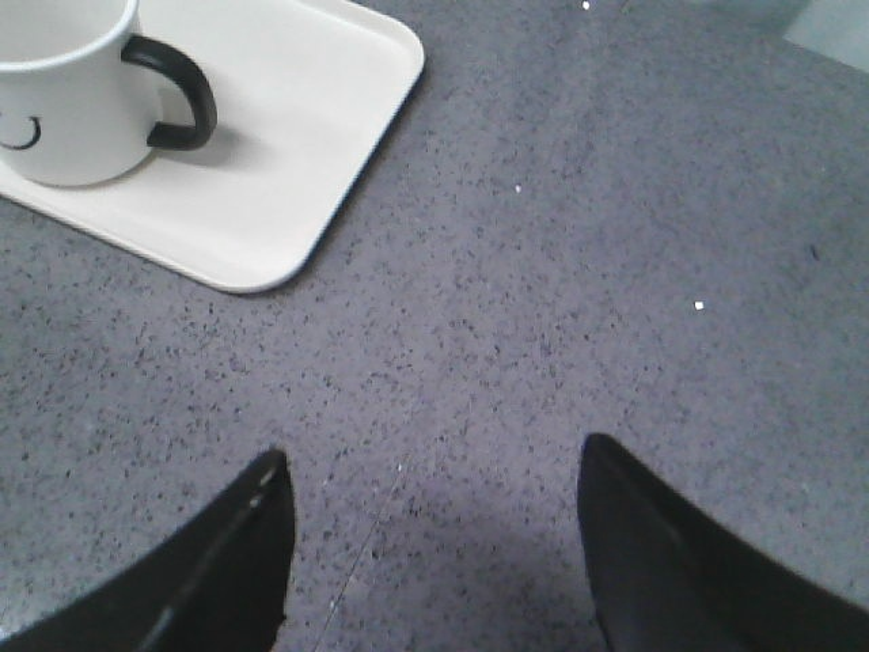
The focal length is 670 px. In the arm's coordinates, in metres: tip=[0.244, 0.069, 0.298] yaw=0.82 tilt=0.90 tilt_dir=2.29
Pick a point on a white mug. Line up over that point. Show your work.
White mug: pixel (79, 98)
Going straight down, the gripper lands at: (394, 621)
Gap right in the image ≈ -0.146 m
Gap up in the image ≈ 0.205 m
Image right, in the arm's axes = (cos(yaw), sin(yaw)) = (cos(0.82), sin(0.82)) = (0.682, 0.731)
Image up, in the arm's axes = (-sin(yaw), cos(yaw)) = (-0.731, 0.682)
Move = gap right * image right + gap up * image up = -0.146 * (0.682, 0.731) + 0.205 * (-0.731, 0.682) = (-0.249, 0.033) m
New position = tip + move = (0.244, 0.069) + (-0.249, 0.033) = (-0.005, 0.102) m
Length of the move = sqrt((-0.249)^2 + 0.033^2) = 0.251 m
Lined up to begin with (within 0.02 m)? 0.251 >= 0.02, so no
